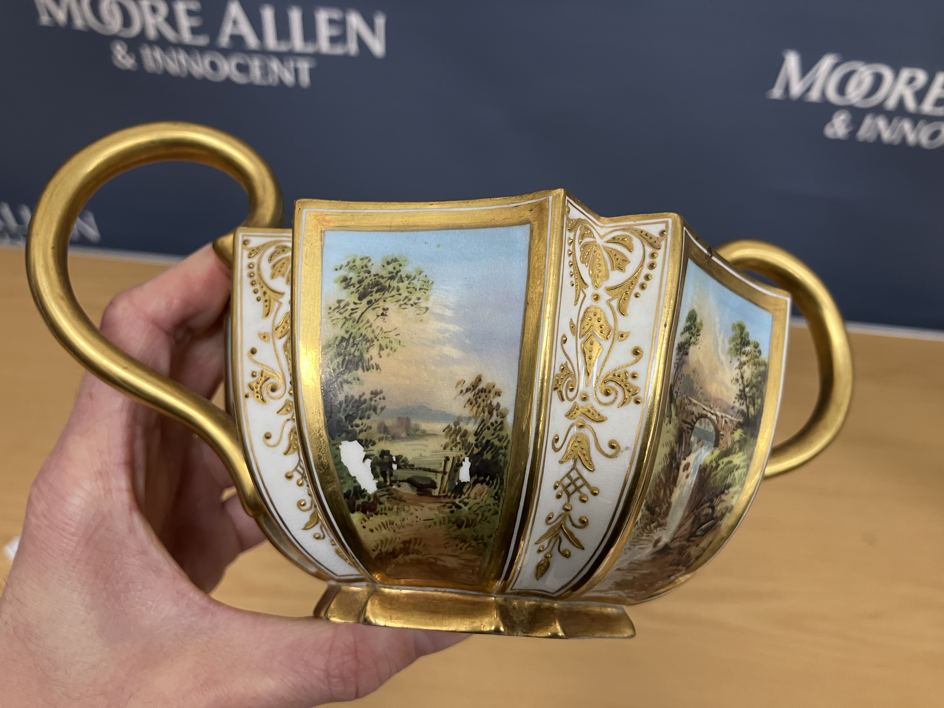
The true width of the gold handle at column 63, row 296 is 6.0 centimetres.
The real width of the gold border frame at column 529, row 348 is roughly 5.3 centimetres.
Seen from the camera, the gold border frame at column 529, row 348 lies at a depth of 19.3 centimetres.
